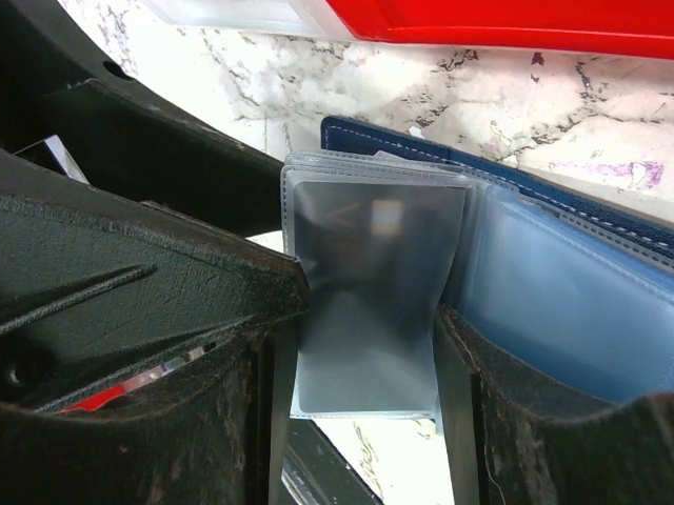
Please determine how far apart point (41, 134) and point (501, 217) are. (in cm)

14.1 cm

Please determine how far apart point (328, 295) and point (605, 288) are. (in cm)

7.8 cm

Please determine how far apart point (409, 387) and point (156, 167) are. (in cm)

10.9 cm

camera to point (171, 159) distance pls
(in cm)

14.8 cm

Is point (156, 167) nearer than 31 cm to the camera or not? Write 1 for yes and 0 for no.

1

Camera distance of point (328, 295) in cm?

14.2 cm

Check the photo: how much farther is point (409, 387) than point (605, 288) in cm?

6.2 cm

